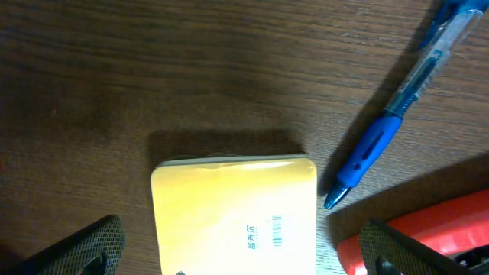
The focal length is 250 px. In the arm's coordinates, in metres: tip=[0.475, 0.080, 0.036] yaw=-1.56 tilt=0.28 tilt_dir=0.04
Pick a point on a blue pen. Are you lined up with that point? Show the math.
Blue pen: pixel (461, 12)
Spot straight below the gripper: (242, 200)
Offset right in the picture ≈ 0.099 m
Offset up in the picture ≈ 0.089 m
Picture right, in the arm's axes = (cos(yaw), sin(yaw)) = (cos(-1.56), sin(-1.56)) = (0.011, -1.000)
Picture up, in the arm's axes = (-sin(yaw), cos(yaw)) = (1.000, 0.011)
Move = offset right * picture right + offset up * picture up = 0.099 * (0.011, -1.000) + 0.089 * (1.000, 0.011) = (0.090, -0.098) m
Target = tip + move = (0.475, 0.080) + (0.090, -0.098) = (0.565, -0.018) m
Length of the move = sqrt(0.090^2 + (-0.098)^2) = 0.133 m
Lined up (within 0.02 m)? 0.133 >= 0.02, so no
